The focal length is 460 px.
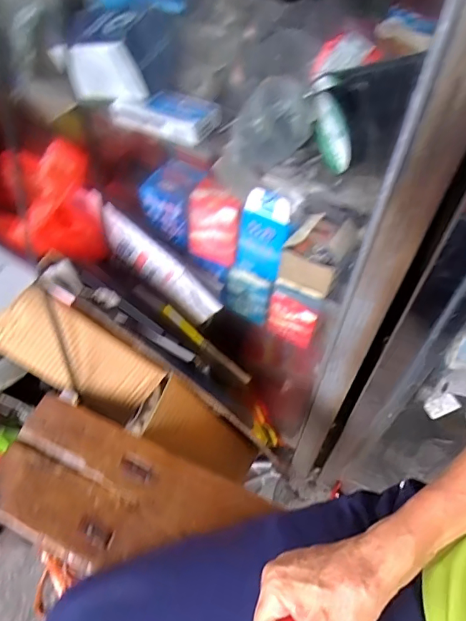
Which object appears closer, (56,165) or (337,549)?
(337,549)

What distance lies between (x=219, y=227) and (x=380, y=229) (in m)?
0.207

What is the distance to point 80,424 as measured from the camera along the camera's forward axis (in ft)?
1.809

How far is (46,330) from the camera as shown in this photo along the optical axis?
572 mm

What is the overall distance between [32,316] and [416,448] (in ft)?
2.124

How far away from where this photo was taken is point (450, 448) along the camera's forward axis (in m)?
0.782

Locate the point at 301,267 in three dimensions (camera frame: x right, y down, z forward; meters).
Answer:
(0.073, -0.047, 0.495)

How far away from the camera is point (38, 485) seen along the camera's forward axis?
516 mm

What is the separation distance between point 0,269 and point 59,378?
0.153 meters

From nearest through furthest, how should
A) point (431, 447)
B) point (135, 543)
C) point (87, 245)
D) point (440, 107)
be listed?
1. point (440, 107)
2. point (135, 543)
3. point (87, 245)
4. point (431, 447)

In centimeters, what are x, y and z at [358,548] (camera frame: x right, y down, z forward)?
(8.3, 15.7, 30.6)

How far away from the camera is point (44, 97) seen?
539mm

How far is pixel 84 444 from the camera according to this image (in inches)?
21.34

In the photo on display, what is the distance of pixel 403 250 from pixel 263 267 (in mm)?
187

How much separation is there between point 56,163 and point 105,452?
0.334 meters

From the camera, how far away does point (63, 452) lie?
0.540 meters

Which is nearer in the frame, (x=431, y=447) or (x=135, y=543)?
(x=135, y=543)

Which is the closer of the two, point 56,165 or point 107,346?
point 56,165

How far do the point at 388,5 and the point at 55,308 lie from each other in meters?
0.498

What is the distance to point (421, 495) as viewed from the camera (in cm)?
31.0

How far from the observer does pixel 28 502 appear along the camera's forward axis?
19.82 inches

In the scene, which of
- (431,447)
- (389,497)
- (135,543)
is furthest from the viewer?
(431,447)

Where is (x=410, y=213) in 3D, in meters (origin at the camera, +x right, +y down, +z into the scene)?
(0.139, -0.076, 0.361)
